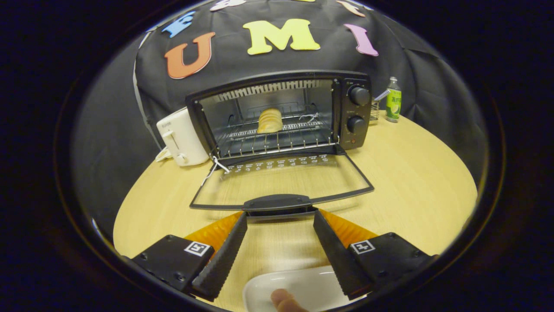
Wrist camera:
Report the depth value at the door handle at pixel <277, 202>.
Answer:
15.9 centimetres
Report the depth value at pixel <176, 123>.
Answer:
24.2 centimetres
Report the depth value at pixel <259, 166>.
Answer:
28.4 centimetres
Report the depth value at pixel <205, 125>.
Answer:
23.0 centimetres
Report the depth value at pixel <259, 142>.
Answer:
29.7 centimetres
